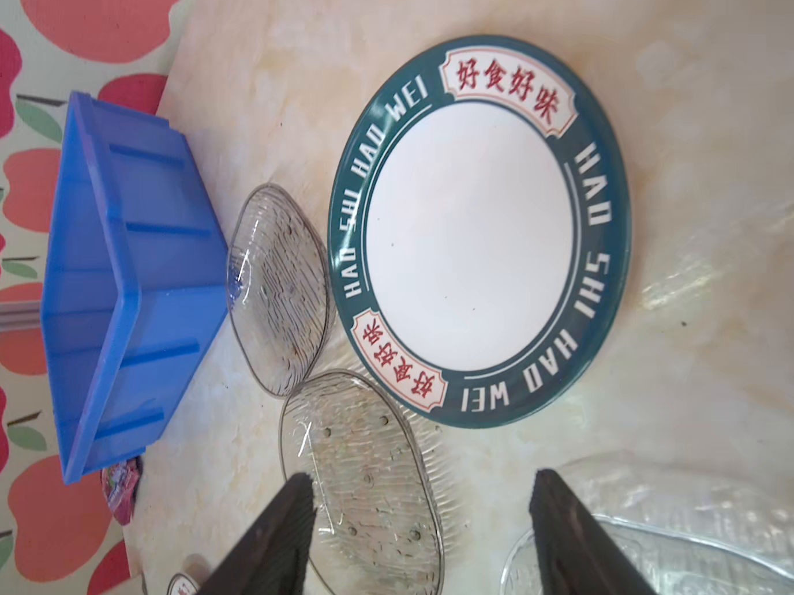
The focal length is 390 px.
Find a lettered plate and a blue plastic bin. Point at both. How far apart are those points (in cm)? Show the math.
Lettered plate: at (479, 223), depth ~ 20.2 cm
Blue plastic bin: at (136, 259), depth ~ 31.1 cm
Difference in the image plane ~ 26.0 cm
Depth difference = 31.1 - 20.2 = 10.9 cm
Total distance = sqrt(difference in the image plane**2 + depth difference**2) = sqrt(26.0**2 + 10.9**2) = 28.2 cm
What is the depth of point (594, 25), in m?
0.166
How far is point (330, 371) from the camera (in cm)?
28.3
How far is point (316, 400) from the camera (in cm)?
29.8
